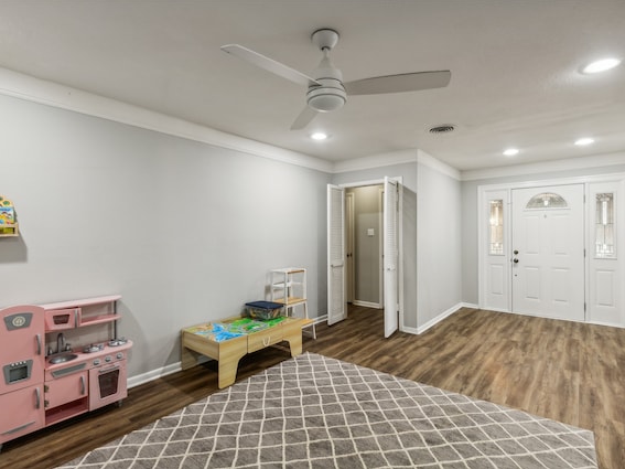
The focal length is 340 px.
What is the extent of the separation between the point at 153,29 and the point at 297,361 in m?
3.10

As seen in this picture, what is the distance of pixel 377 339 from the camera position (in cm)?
437

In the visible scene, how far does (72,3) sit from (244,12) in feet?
2.75

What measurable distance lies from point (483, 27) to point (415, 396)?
8.79ft

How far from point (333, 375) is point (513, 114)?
3.01m

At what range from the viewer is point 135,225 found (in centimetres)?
298

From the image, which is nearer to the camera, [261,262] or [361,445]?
[361,445]

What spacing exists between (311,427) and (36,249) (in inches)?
93.7

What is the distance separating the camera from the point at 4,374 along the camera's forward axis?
2.11 m

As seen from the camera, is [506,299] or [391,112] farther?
[506,299]

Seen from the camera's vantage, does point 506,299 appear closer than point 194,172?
No

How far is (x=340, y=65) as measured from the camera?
88.2 inches

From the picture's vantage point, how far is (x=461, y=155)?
15.9 ft

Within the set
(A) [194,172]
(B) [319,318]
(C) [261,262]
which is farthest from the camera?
(B) [319,318]

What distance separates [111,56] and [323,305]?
4046mm

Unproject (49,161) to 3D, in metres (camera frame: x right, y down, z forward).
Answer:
(-1.99, -0.55, 2.51)

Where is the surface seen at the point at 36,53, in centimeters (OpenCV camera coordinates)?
(-175, -115, 210)

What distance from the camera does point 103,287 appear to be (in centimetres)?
278

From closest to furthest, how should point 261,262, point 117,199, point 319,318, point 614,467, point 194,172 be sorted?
point 614,467 → point 117,199 → point 194,172 → point 261,262 → point 319,318

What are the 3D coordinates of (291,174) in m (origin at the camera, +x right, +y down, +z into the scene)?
(-0.29, -0.82, 4.63)

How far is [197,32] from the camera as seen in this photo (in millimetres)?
1894

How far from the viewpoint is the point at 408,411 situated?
2.60m

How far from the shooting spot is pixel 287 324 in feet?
11.9
